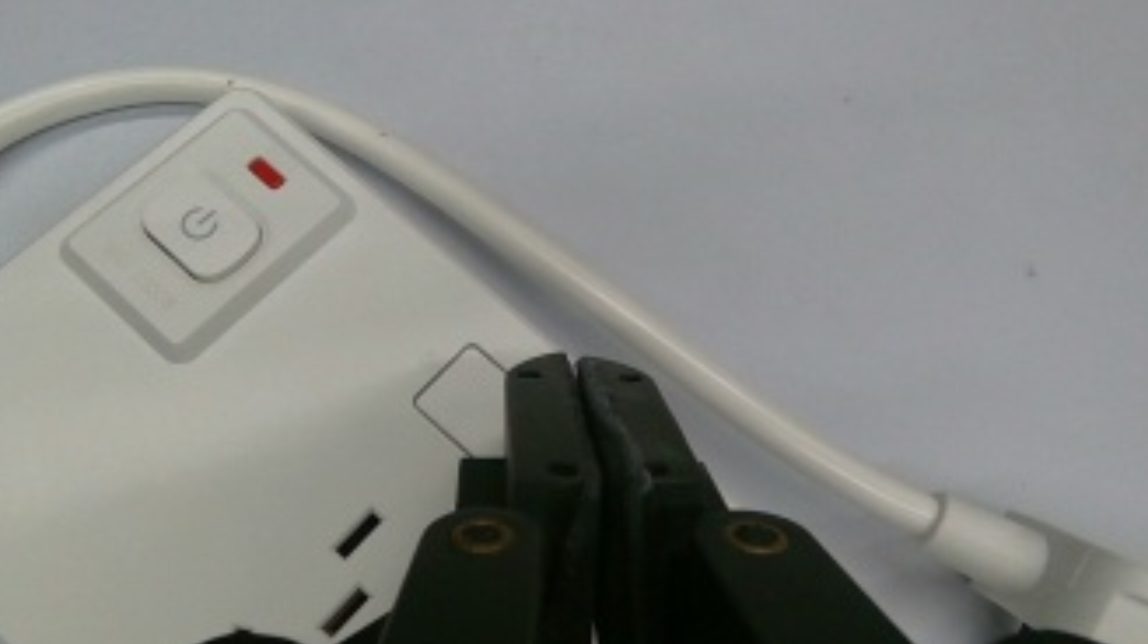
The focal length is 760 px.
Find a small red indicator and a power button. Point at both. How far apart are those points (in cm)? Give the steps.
Small red indicator: pixel (260, 166), depth: about 12.3 cm
Power button: pixel (197, 225), depth: about 11.8 cm
Difference in the image plane: about 1.4 cm
Depth difference = 12.3 - 11.8 = 0.5 cm
Total distance = sqrt(difference in the image plane^2 + depth difference^2) = sqrt(1.4^2 + 0.5^2) = 1.5 cm
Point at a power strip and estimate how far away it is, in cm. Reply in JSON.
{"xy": [152, 442], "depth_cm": 11.1}
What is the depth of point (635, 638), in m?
0.079
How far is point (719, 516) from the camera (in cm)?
7.7
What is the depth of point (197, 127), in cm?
12.6
